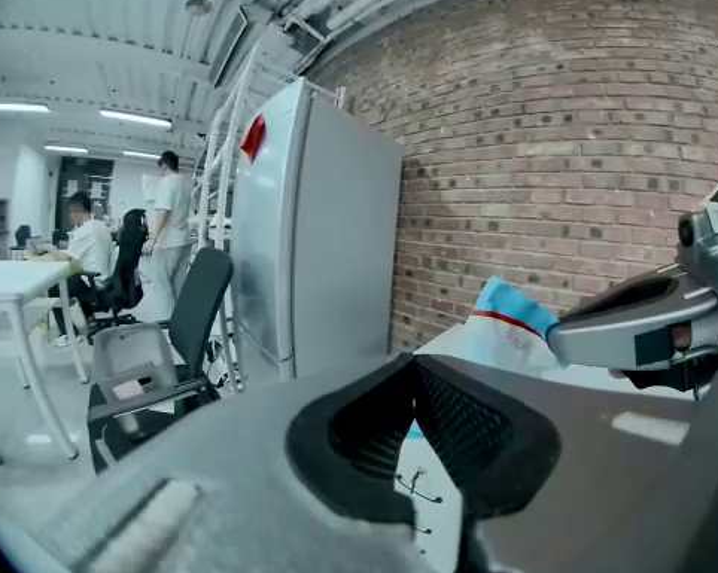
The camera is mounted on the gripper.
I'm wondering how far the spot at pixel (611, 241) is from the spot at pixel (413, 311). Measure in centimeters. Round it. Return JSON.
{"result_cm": 82}

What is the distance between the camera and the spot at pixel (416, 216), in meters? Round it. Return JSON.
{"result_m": 0.93}

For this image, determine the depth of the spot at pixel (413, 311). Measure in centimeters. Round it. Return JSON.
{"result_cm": 101}

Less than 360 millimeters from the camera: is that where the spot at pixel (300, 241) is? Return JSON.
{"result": false}

